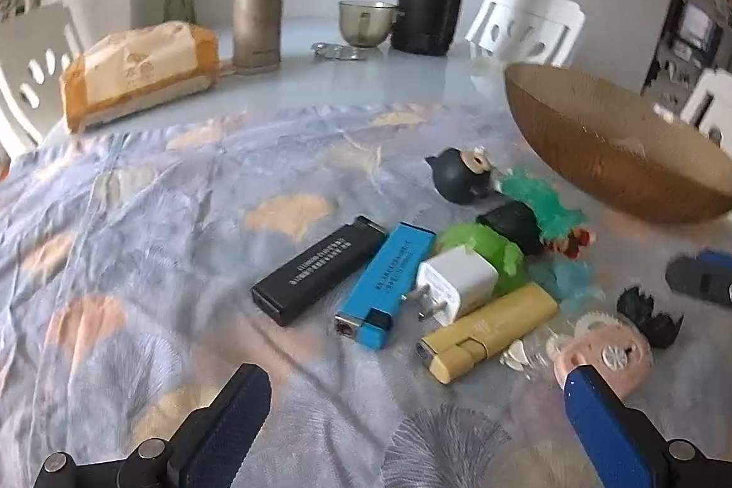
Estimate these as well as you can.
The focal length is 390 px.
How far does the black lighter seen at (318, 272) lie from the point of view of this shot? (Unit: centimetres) It's about 18.5 centimetres away.
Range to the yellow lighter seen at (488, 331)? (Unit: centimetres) The yellow lighter seen at (488, 331) sits about 17.3 centimetres away.
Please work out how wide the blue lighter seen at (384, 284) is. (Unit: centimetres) 2.4 centimetres, roughly.
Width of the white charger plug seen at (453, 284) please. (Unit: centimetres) Probably around 3.7 centimetres.
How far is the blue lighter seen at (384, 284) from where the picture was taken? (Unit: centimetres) 18.5 centimetres.
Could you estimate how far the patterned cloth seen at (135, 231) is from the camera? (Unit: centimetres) Maybe 19.6 centimetres.
